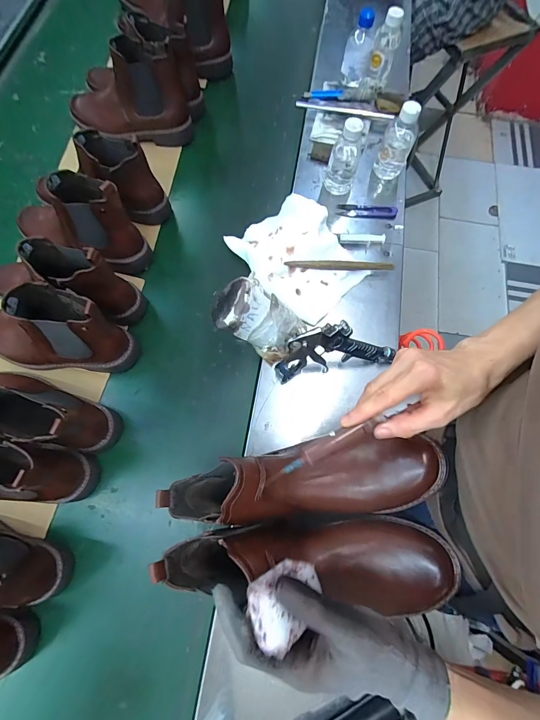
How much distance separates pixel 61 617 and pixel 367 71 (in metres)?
1.19

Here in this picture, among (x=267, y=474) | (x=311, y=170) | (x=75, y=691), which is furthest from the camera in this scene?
(x=311, y=170)

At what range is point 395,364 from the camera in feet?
1.00

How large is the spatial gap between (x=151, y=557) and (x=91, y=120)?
892mm

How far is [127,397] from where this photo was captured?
1.913ft

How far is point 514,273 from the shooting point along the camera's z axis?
1.61m

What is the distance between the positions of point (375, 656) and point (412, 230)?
178.0cm

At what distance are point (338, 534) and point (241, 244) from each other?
20.24 inches

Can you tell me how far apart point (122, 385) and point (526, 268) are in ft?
6.21

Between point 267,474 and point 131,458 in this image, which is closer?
point 267,474

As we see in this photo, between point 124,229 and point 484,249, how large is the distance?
172.1 centimetres

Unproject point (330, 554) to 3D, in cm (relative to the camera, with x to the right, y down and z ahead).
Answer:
(6.2, 20.0, 34.6)

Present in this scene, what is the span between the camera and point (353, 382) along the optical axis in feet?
1.85

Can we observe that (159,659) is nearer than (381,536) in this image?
No

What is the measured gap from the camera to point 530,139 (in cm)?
195.6

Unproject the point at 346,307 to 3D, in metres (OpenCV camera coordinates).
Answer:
(0.138, -0.094, 0.604)

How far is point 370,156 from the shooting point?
0.73m

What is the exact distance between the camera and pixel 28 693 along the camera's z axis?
44.2cm

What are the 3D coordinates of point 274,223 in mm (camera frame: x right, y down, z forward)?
(8, -267, 657)

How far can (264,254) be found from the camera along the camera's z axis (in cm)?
61.8

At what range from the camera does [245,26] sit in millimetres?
1059

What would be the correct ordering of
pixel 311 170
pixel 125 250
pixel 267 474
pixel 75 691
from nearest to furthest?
pixel 267 474, pixel 75 691, pixel 125 250, pixel 311 170

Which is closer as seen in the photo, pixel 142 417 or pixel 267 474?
pixel 267 474
